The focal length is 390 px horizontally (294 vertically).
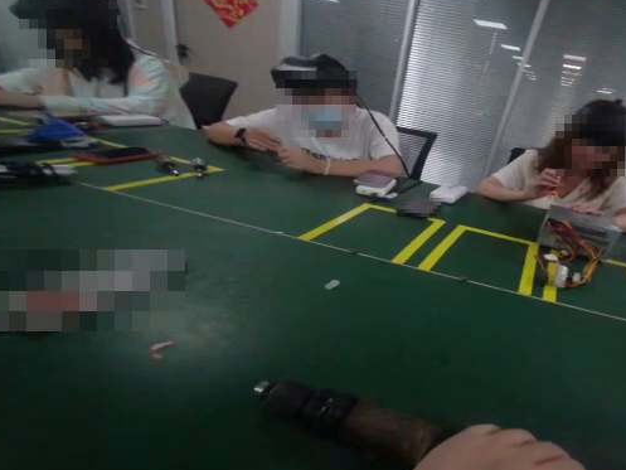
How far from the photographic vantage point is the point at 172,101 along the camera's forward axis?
6.100 ft

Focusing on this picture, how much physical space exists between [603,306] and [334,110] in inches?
41.73

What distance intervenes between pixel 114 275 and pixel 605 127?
44.41 inches

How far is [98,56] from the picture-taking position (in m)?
1.86

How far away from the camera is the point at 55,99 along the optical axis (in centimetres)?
163.8

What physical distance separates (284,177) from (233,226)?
1.368ft

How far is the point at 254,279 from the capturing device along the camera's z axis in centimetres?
59.6

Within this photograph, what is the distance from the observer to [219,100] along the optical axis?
6.859 ft

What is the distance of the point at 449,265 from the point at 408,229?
0.18 m

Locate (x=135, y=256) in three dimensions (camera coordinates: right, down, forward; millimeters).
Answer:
(-204, 35, 606)

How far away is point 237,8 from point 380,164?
2.89m

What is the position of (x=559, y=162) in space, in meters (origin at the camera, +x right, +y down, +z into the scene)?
(0.720, -0.296, 1.005)

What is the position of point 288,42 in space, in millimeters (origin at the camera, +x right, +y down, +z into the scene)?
(-146, -1915, 3163)

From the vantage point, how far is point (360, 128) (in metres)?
1.25

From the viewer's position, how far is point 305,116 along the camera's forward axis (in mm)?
1289

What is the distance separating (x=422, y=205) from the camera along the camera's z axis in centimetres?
93.4

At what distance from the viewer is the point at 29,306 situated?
53.6cm
